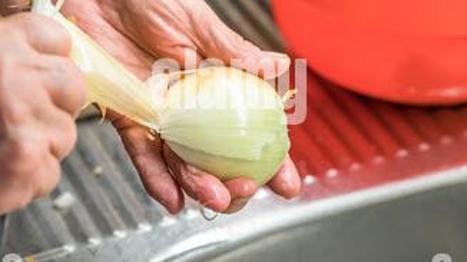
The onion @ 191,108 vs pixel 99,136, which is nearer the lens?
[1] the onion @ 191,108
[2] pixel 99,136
1
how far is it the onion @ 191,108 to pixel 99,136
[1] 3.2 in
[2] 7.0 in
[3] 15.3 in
2
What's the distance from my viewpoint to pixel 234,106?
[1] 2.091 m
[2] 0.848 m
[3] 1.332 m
2
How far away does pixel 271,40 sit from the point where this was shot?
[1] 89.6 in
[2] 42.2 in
2
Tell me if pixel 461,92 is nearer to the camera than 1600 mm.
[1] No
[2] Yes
2
